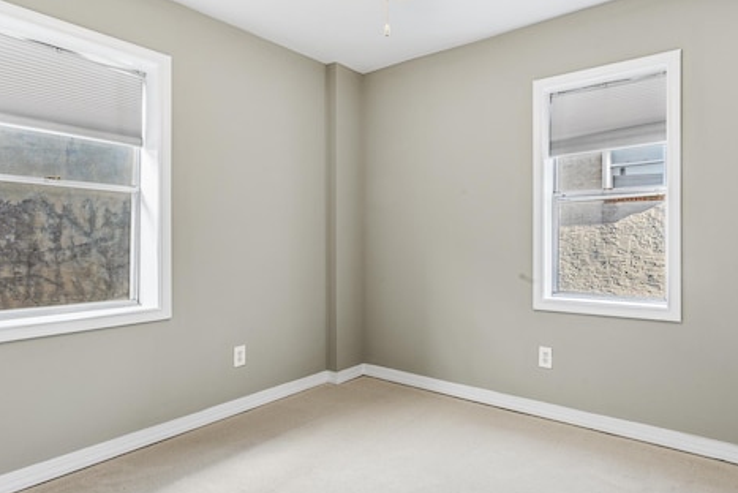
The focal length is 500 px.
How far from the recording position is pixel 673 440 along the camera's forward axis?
258 cm

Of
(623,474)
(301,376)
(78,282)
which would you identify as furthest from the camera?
(301,376)

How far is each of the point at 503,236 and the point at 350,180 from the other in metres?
1.37

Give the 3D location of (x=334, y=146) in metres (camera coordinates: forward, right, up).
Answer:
(3.92, -0.26, 0.79)

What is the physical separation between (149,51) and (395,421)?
8.54 ft

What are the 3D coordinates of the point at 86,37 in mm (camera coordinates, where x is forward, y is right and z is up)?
(2622, -1411, 1057)

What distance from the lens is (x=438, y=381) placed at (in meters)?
3.66

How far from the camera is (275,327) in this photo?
11.8 feet

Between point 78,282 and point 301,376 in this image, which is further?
point 301,376

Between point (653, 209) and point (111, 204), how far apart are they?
3111 mm

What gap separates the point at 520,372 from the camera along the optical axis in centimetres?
322

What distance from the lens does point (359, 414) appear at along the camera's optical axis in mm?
3255

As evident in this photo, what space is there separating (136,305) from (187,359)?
16.9 inches

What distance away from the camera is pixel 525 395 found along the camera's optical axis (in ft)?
10.5

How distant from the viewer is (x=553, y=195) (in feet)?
10.3

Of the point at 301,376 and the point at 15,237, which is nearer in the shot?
the point at 15,237

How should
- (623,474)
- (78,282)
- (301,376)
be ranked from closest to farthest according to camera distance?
(623,474)
(78,282)
(301,376)

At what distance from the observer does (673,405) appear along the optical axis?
2580 millimetres

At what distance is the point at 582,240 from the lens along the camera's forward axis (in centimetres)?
307

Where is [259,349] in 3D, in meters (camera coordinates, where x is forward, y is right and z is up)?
(3.50, -0.73, -0.70)

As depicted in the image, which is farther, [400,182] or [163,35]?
[400,182]

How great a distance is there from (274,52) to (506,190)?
6.20ft

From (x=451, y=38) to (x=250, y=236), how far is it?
6.29 feet
